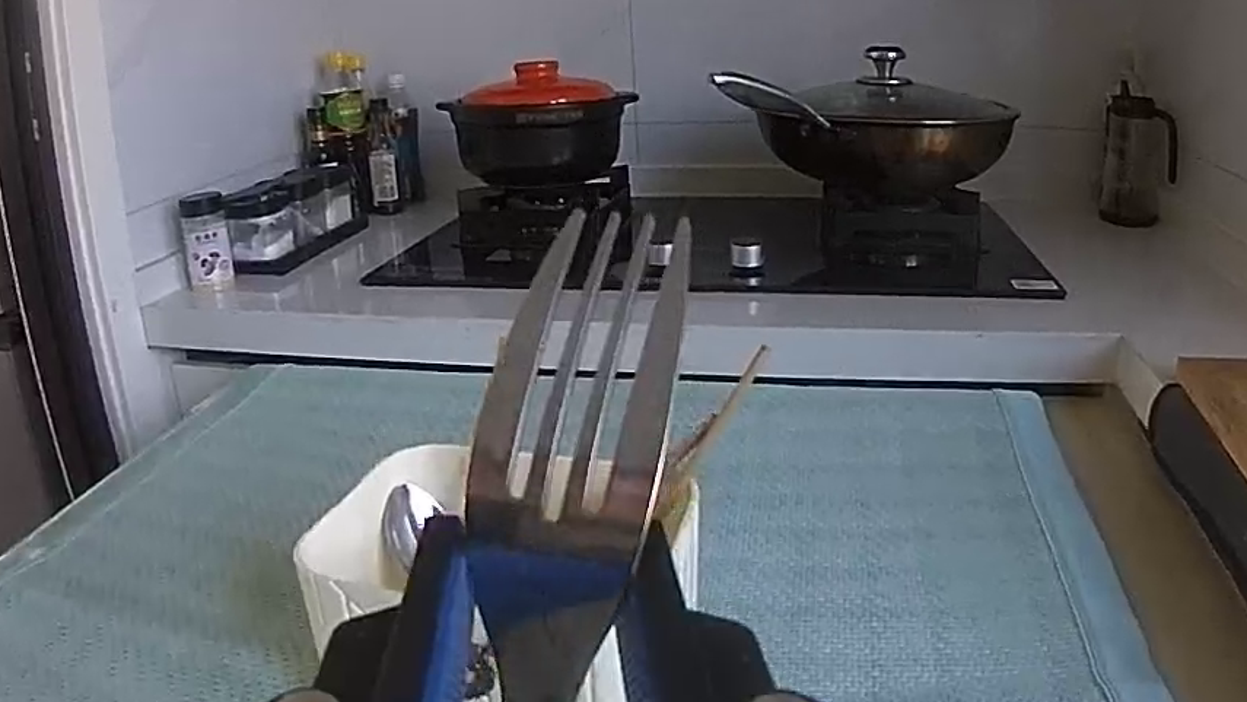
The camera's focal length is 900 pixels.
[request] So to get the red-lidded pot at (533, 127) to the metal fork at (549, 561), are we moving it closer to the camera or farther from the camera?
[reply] closer
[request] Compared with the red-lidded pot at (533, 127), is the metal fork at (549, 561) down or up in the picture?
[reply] down
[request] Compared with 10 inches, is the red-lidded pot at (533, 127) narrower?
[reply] yes
